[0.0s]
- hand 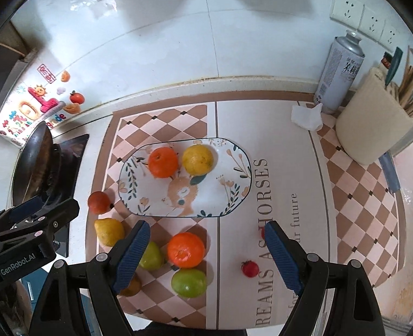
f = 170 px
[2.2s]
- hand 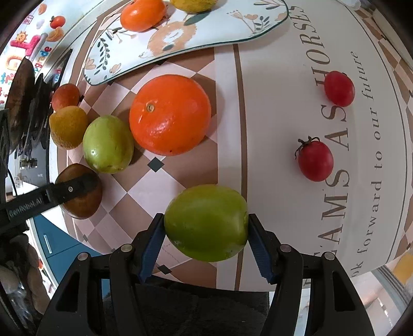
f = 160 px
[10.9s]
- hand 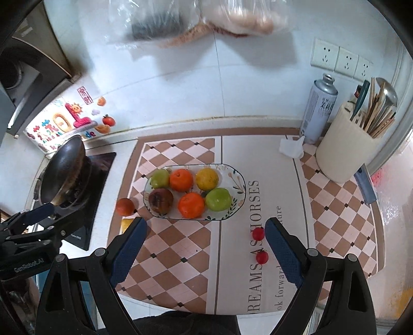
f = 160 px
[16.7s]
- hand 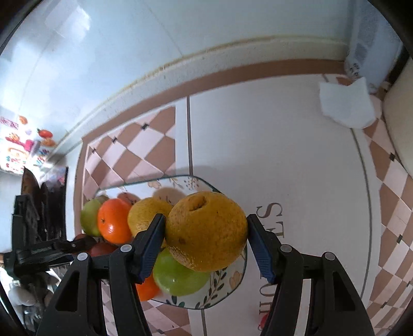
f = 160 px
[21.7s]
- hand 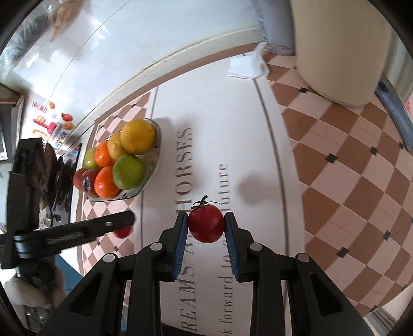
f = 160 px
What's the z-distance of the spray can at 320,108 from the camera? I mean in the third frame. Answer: Measured from the camera, the spray can at 320,108 is 328 mm away.
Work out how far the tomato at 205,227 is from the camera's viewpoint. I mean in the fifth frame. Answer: The tomato at 205,227 is at a depth of 107 mm.
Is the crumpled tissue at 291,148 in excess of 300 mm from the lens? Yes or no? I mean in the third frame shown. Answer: yes
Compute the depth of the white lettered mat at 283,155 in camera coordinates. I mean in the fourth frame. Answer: The range from the camera to the white lettered mat at 283,155 is 163 mm.
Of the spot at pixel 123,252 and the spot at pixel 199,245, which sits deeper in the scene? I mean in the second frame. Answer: Between the spot at pixel 123,252 and the spot at pixel 199,245, the more distant from the lens is the spot at pixel 199,245.
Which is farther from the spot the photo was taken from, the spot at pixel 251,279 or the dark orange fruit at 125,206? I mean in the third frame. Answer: Of the spot at pixel 251,279 and the dark orange fruit at 125,206, the one with the larger depth is the dark orange fruit at 125,206.
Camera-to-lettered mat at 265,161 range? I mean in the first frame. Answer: Seen from the camera, the lettered mat at 265,161 lies at a depth of 330 mm.
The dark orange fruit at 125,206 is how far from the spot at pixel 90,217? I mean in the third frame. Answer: The distance of the spot at pixel 90,217 from the dark orange fruit at 125,206 is about 196 mm.
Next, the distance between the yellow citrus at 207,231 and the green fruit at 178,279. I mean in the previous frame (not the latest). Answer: In the real scene, the yellow citrus at 207,231 and the green fruit at 178,279 are separated by 66 mm, point to point.
